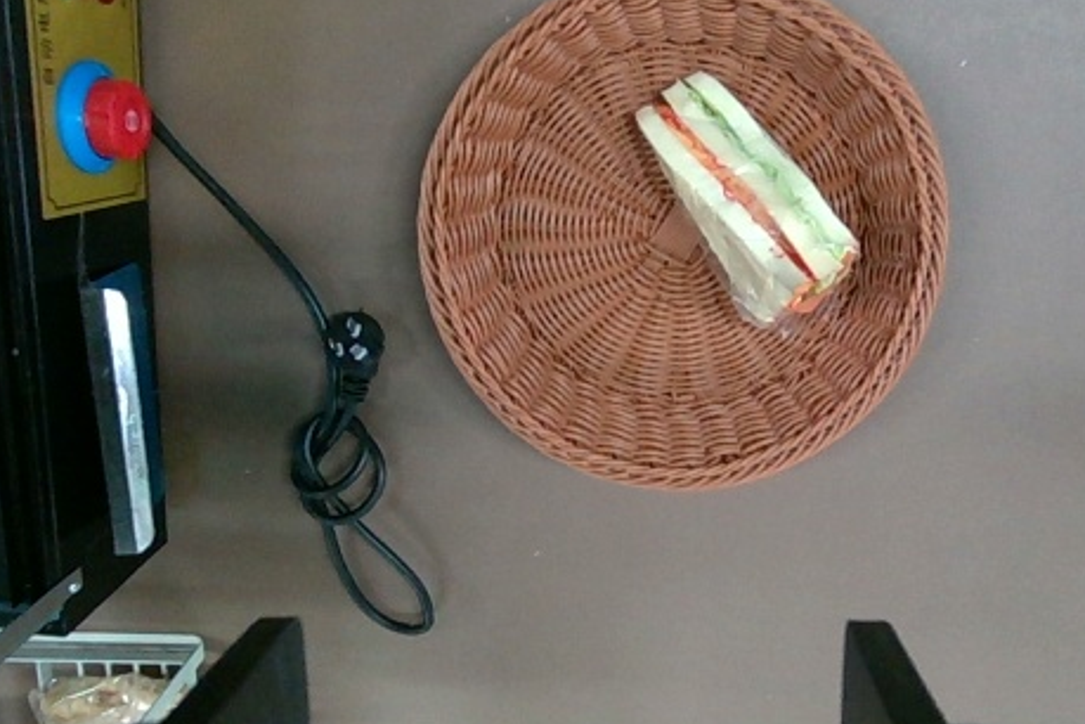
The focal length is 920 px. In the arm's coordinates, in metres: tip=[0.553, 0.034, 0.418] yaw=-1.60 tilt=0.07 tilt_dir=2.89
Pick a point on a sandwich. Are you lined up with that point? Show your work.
Sandwich: pixel (748, 199)
Where the gripper would land: (635, 274)
Error right in the picture: about 0.060 m
Error up in the picture: about 0.051 m
Picture right, in the arm's axes = (cos(yaw), sin(yaw)) = (cos(-1.60), sin(-1.60)) = (-0.029, -1.000)
Picture up, in the arm's axes = (-sin(yaw), cos(yaw)) = (1.000, -0.029)
Move = error right * picture right + error up * picture up = 0.060 * (-0.029, -1.000) + 0.051 * (1.000, -0.029) = (0.049, -0.061) m
New position = tip + move = (0.553, 0.034) + (0.049, -0.061) = (0.602, -0.027) m
Length of the move = sqrt(0.049^2 + (-0.061)^2) = 0.078 m
Lined up (within 0.02 m)? 0.078 >= 0.02, so no
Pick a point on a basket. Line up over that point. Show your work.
Basket: pixel (573, 330)
Where the gripper would land: (635, 274)
Error right in the picture: about -0.038 m
Error up in the picture: about -0.034 m
Picture right, in the arm's axes = (cos(yaw), sin(yaw)) = (cos(-1.60), sin(-1.60)) = (-0.029, -1.000)
Picture up, in the arm's axes = (-sin(yaw), cos(yaw)) = (1.000, -0.029)
Move = error right * picture right + error up * picture up = -0.038 * (-0.029, -1.000) + (-0.034) * (1.000, -0.029) = (-0.033, 0.039) m
New position = tip + move = (0.553, 0.034) + (-0.033, 0.039) = (0.520, 0.073) m
Length of the move = sqrt((-0.033)^2 + 0.039^2) = 0.051 m
Lined up already (within 0.02 m)? 0.051 >= 0.02, so no
